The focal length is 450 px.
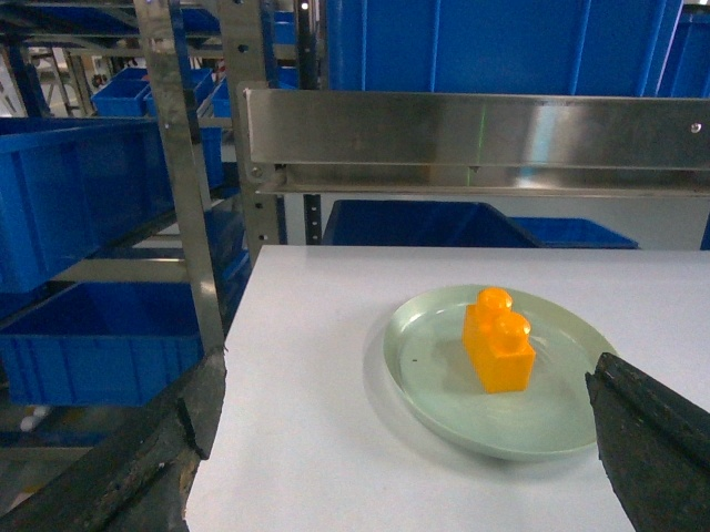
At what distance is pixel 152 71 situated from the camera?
507 millimetres

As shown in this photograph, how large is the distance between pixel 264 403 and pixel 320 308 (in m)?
0.119

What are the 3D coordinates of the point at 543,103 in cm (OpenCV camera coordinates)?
(16.9, -16.1, 41.9)

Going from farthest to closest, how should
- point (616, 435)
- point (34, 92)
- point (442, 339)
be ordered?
point (34, 92), point (442, 339), point (616, 435)

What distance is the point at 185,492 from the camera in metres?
0.085

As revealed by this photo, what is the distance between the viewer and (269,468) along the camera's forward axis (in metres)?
0.274

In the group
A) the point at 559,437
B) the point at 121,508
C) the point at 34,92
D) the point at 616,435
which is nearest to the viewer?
the point at 121,508

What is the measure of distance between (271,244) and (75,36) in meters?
0.747

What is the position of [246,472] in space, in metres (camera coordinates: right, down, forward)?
(-0.071, 0.122, 0.272)

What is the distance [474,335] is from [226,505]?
0.673ft

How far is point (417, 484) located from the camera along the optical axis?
0.267 m

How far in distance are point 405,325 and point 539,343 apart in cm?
11.3

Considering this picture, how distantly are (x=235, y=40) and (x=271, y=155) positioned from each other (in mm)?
177

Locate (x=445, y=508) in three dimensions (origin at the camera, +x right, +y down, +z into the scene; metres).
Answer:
(0.047, 0.135, 0.255)

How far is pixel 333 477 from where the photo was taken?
27.1 centimetres

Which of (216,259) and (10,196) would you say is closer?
(10,196)

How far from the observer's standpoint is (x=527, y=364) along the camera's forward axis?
31.2 cm

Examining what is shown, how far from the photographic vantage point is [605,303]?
435 mm

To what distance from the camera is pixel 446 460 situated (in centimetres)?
28.1

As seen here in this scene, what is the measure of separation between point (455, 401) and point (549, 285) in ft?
0.678

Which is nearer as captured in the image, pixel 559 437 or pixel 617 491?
pixel 617 491

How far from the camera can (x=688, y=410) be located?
0.074m

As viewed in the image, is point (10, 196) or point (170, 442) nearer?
point (170, 442)
